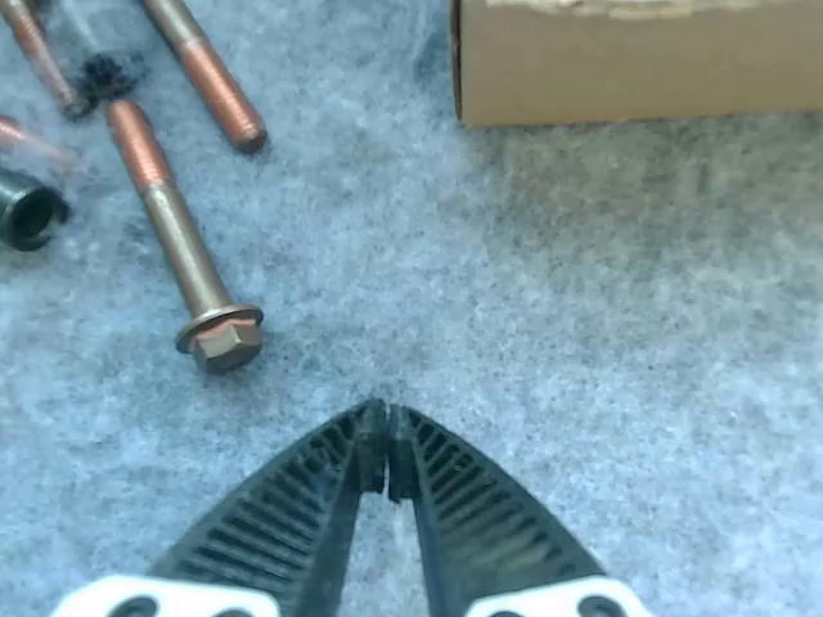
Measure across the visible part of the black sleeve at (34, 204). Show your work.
Physical span ≈ 1.9 cm
Endpoints: (34, 176), (34, 250)
Apparent span = 250 − 176 = 74 px
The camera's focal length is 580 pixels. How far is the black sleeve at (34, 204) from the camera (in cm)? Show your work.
Distance from the camera = focal length × physical span ÷ apparent span = 580 × 1.9 ÷ 74 = 14.9 cm
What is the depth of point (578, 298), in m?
0.138
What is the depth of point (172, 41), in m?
0.148
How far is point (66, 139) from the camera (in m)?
0.152
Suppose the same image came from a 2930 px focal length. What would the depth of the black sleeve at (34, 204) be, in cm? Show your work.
Distance from the camera = focal length × physical span ÷ apparent span = 2930 × 1.9 ÷ 74 = 75.2 cm
